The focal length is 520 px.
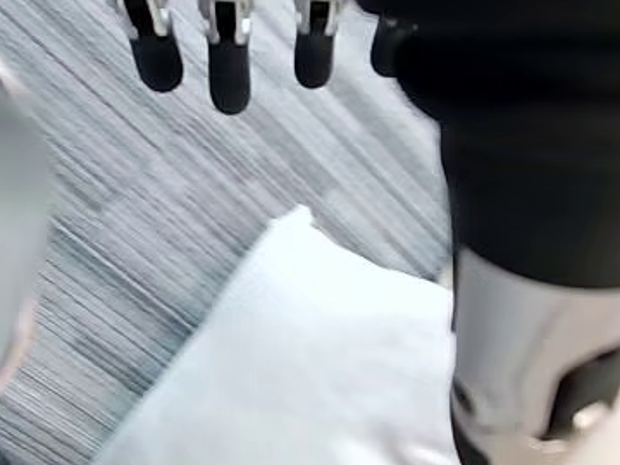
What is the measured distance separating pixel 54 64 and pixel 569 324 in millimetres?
599

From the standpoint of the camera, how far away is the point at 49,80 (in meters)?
0.54

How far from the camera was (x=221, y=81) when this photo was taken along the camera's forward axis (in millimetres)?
181

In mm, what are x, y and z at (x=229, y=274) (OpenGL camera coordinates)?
(-102, -51, -660)

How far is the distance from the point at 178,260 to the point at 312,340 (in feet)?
0.74

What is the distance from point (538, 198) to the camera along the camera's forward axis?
65 millimetres

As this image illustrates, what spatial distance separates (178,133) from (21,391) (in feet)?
1.07

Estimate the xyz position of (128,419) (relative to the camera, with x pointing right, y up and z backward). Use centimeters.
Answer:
(-20.7, -20.9, -60.4)

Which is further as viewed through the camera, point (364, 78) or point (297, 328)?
point (364, 78)

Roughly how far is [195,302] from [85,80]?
0.29m

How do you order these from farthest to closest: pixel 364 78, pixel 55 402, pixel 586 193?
1. pixel 364 78
2. pixel 55 402
3. pixel 586 193

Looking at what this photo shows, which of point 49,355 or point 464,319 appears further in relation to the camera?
point 49,355

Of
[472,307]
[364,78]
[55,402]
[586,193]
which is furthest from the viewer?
[364,78]

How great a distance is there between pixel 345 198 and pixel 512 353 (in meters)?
0.66

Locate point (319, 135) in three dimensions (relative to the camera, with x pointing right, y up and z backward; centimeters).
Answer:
(1.2, 13.5, -71.0)

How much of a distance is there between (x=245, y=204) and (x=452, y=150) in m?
0.60

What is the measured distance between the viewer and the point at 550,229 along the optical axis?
0.07m

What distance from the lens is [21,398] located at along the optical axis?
21.52 inches

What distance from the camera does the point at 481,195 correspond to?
2.76 inches

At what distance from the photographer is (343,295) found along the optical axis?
0.50m

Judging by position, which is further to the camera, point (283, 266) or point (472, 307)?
point (283, 266)

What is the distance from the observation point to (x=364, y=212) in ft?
2.46

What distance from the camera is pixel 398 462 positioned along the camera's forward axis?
390mm
